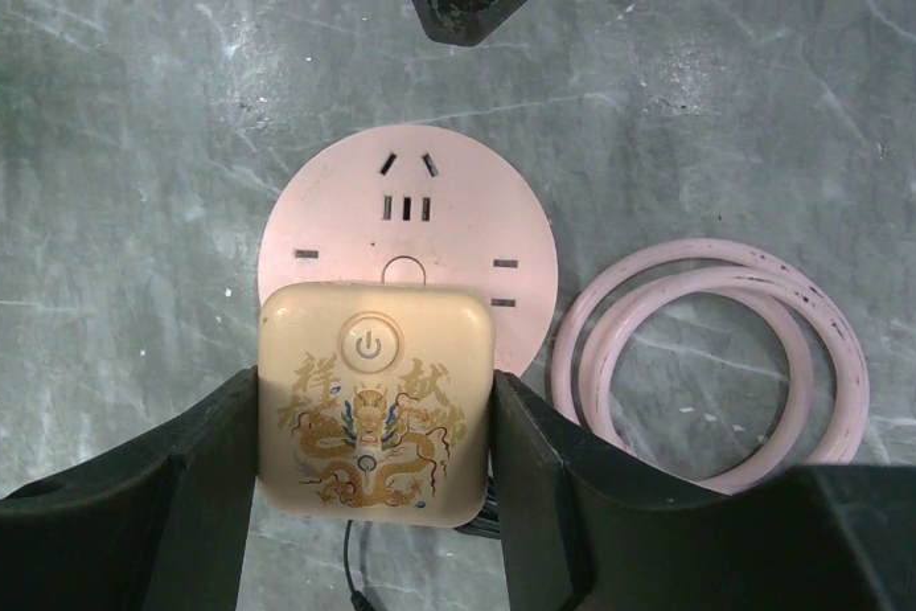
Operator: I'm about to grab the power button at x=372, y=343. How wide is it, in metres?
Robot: 0.013 metres
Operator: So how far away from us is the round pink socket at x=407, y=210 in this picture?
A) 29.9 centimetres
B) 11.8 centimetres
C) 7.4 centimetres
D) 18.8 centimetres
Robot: D
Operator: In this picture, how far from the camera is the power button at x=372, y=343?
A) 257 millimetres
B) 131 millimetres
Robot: B
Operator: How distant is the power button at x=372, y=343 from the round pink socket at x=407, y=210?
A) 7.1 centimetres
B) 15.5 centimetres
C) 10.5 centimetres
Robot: A
